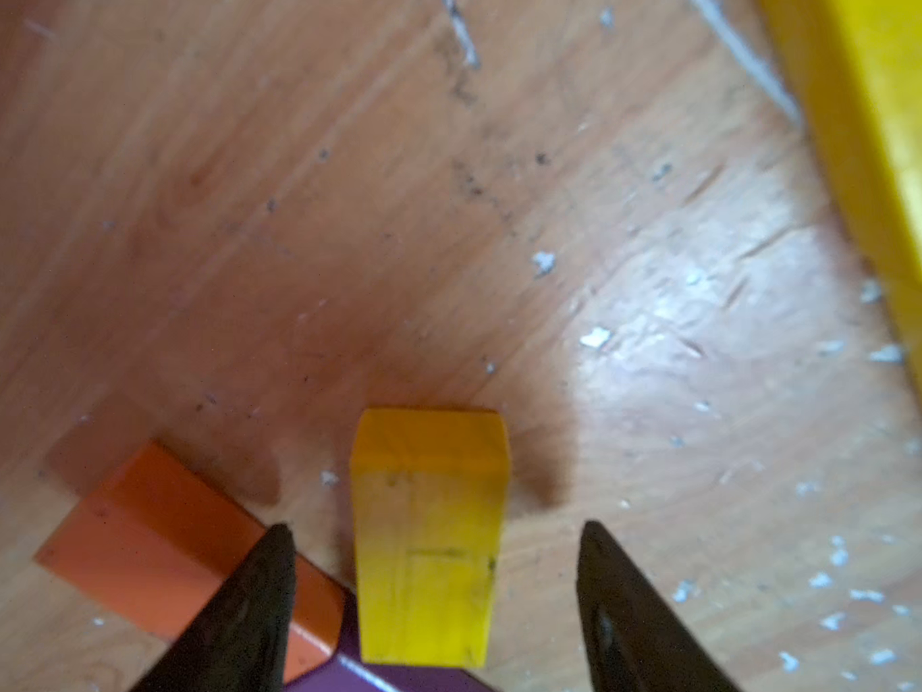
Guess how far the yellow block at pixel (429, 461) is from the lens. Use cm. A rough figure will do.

8 centimeters

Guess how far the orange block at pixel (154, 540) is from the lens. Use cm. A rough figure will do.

9 centimeters

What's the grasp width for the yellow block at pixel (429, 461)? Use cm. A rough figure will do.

3 centimeters

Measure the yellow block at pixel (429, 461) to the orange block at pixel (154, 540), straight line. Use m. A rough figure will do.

0.06 meters

